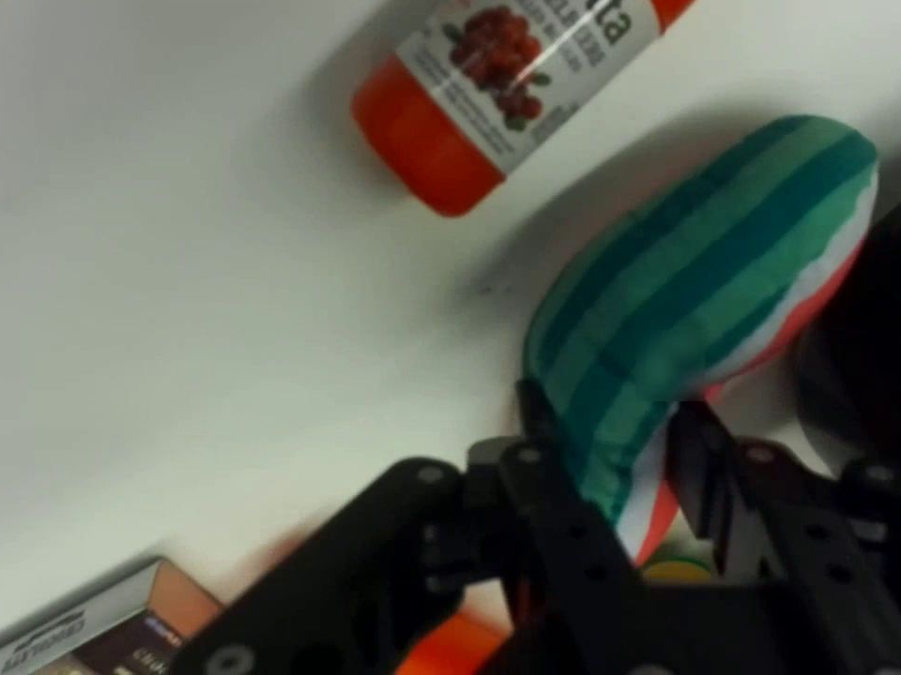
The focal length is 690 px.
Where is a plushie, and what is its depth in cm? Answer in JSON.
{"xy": [693, 289], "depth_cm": 13.8}
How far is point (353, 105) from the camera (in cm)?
13.0
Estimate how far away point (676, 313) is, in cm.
13.9
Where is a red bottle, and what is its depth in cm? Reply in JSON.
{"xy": [493, 73], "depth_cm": 11.7}
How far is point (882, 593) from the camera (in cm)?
8.5
